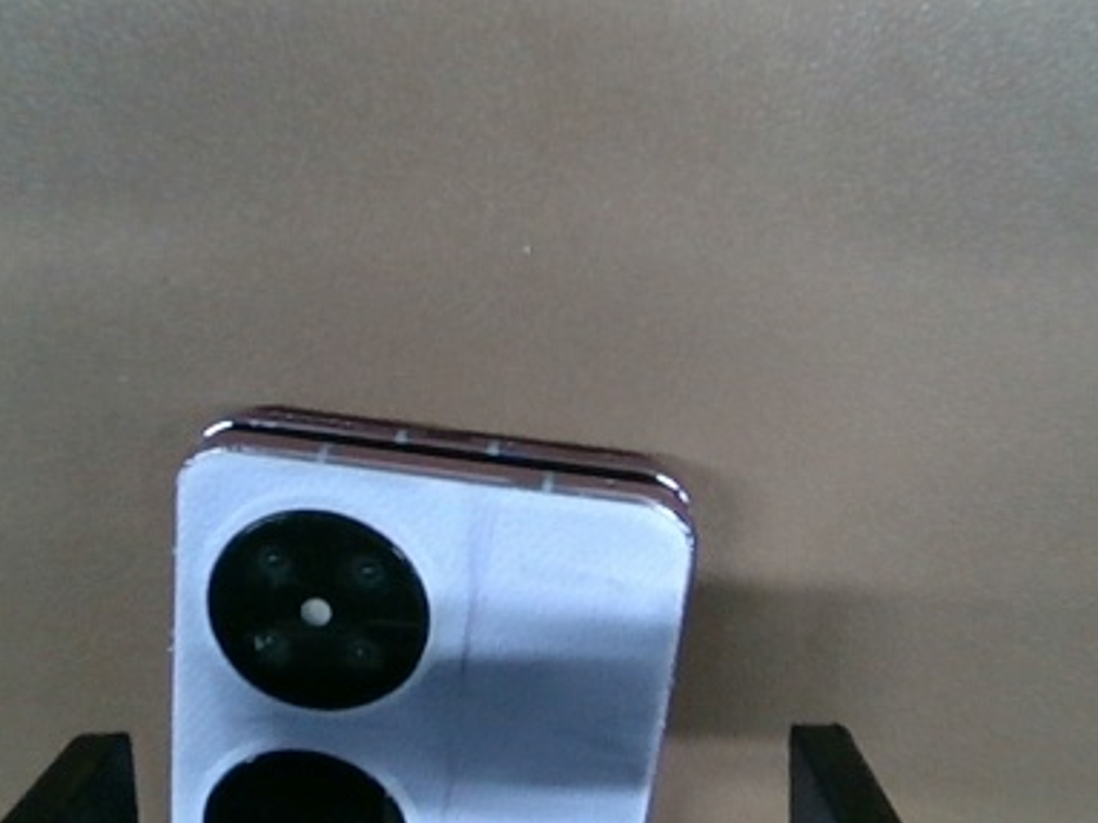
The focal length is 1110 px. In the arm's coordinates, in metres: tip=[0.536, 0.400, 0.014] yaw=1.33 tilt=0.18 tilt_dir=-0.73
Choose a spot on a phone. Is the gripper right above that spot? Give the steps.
Phone: at (431, 698)
Spot straight below the gripper: (465, 742)
Offset right in the picture ≈ -0.005 m
Offset up in the picture ≈ 0.008 m
Picture right, in the arm's axes = (cos(yaw), sin(yaw)) = (cos(1.33), sin(1.33)) = (0.238, 0.971)
Picture up, in the arm's axes = (-sin(yaw), cos(yaw)) = (-0.971, 0.238)
Move = offset right × picture right + offset up × picture up = -0.005 × (0.238, 0.971) + 0.008 × (-0.971, 0.238) = (-0.009, -0.003) m
New position = tip + move = (0.536, 0.400) + (-0.009, -0.003) = (0.527, 0.397) m
Length of the move = √((-0.009)² + (-0.003)²) = 0.009 m
Lined up (within 0.02 m)? 0.009 < 0.02, so yes
